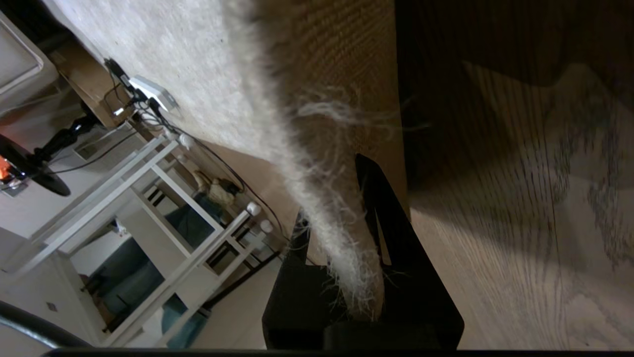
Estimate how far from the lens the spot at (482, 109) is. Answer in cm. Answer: Looks like 21.7 cm.
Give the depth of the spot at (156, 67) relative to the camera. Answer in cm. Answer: Maybe 75.4 cm.
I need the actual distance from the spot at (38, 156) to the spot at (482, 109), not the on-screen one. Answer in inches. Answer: 95.3 in or so.
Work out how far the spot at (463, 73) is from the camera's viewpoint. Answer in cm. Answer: Close to 20.8 cm.
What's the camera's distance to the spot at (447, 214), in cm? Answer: I'd estimate 35.5 cm.
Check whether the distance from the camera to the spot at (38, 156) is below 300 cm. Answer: Yes.
